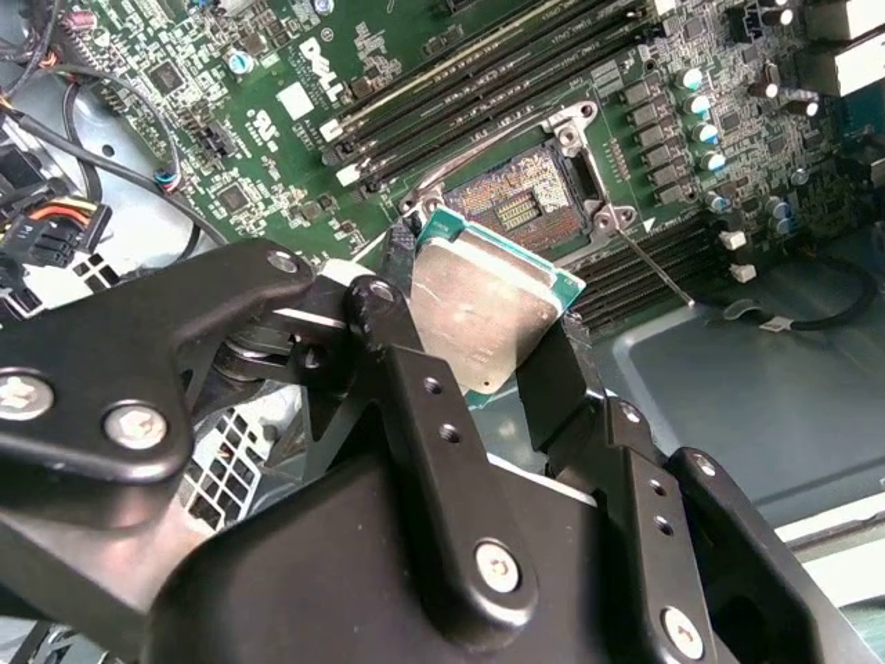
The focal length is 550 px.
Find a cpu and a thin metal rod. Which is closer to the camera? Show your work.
Cpu: at (491, 311), depth ≈ 14.4 cm
Thin metal rod: at (650, 264), depth ≈ 27.0 cm
Depths: 14.4 < 27.0
Answer: cpu
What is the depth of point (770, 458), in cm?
20.7
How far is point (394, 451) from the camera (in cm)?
8.0
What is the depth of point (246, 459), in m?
0.33
